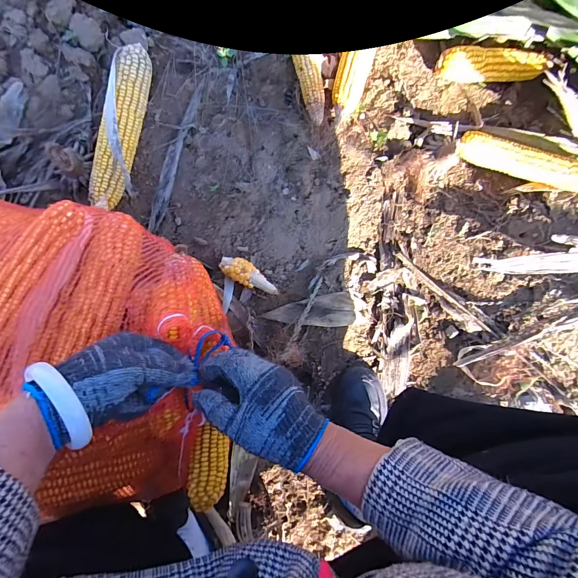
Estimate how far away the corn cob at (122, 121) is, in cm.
49.1
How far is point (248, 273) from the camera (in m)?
0.52
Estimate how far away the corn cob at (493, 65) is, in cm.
58.5
